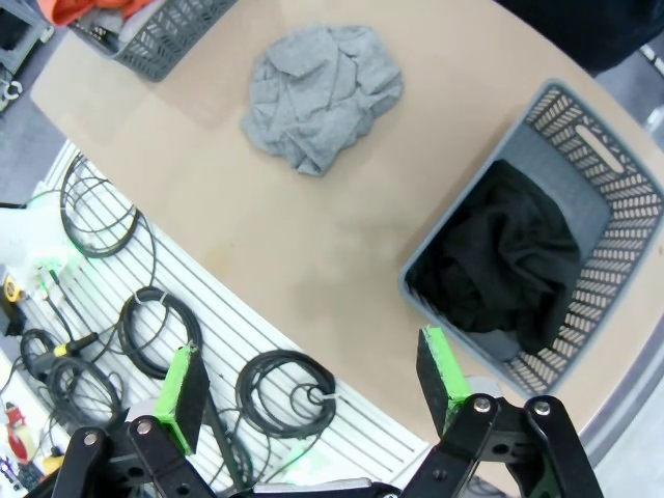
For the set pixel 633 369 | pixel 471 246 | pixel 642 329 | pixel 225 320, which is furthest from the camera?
pixel 633 369

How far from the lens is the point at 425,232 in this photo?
476 mm

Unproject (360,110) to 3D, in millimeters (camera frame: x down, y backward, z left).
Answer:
(-187, -451, -36)

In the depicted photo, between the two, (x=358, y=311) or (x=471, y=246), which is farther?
(x=358, y=311)

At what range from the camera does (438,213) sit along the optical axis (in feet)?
1.551

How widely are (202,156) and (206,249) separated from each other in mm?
134

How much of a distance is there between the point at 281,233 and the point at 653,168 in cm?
59.1

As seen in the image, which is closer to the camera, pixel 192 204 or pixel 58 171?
pixel 192 204

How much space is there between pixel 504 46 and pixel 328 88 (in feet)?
0.907

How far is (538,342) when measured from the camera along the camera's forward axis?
36.9 cm

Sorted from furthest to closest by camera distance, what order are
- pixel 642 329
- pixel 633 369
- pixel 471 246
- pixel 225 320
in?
pixel 633 369
pixel 225 320
pixel 642 329
pixel 471 246

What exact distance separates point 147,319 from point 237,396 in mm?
231

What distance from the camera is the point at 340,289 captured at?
49.1 centimetres

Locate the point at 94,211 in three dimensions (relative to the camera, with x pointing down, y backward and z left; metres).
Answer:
(-0.102, -0.694, 0.505)

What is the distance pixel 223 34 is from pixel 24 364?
89.0 cm

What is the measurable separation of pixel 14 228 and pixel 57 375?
0.329 metres

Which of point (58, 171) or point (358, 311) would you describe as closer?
point (358, 311)

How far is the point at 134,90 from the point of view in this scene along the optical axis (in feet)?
1.703

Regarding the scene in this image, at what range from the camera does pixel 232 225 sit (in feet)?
1.655

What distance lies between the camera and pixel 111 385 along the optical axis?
65.5 cm

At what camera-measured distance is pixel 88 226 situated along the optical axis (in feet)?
2.268

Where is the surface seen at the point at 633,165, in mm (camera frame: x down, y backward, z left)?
(-110, -333, -356)

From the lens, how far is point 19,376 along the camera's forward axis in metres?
0.665
